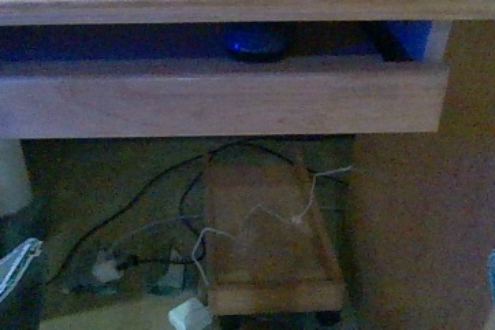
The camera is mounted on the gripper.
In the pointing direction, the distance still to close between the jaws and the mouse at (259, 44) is 268 millimeters.
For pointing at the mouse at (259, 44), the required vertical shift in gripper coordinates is down.
